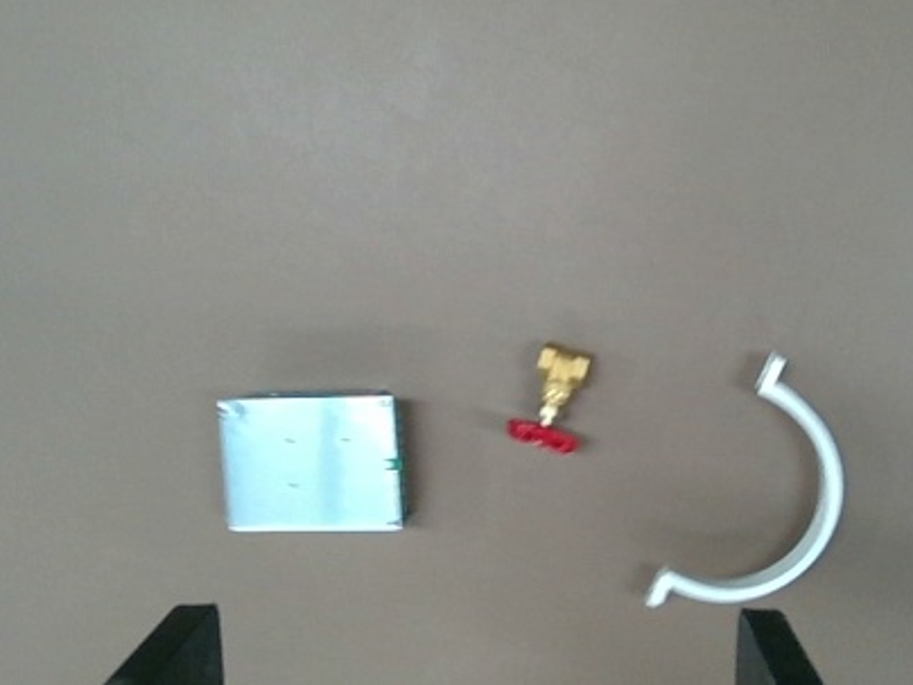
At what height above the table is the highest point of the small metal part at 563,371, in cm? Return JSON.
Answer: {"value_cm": 2.7}
